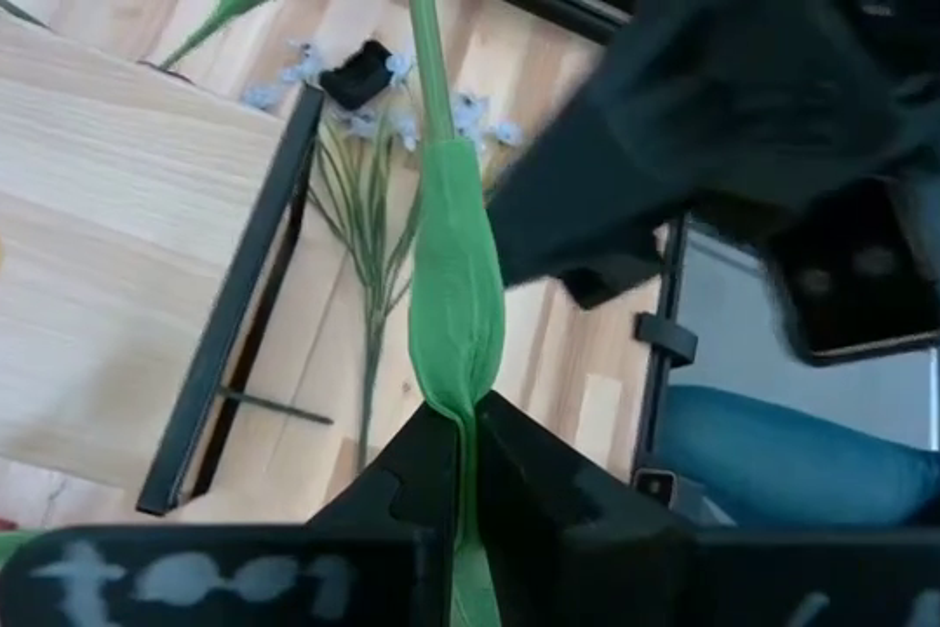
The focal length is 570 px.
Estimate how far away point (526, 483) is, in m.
0.07
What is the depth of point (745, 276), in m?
1.62
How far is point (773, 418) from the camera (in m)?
0.80
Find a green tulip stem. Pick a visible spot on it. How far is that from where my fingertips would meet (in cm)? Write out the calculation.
Where the fingertips would meet: pixel (468, 417), depth: about 11.0 cm
Green tulip stem: pixel (455, 298), depth: about 9.6 cm
Forward = object depth - fingertip depth = 9.6 - 11.0 = -1.4 cm
Right of the fingertips: about -0.4 cm
Down from the fingertips: about -2.2 cm
Straight-line distance = sqrt(forward^2 + right^2 + down^2) = sqrt((-1.4)^2 + (-0.4)^2 + (-2.2)^2) = 2.6 cm
